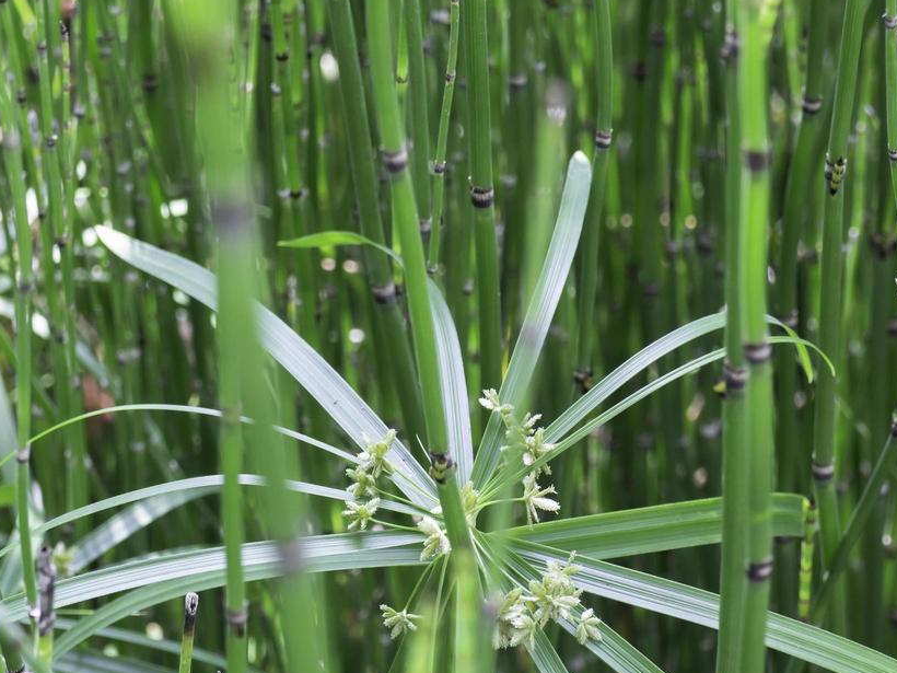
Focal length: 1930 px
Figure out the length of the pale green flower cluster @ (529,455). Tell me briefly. Maybe 3.8 centimeters.
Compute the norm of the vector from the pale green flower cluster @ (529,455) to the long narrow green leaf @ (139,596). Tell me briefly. Somewhere around 11.6 centimeters.
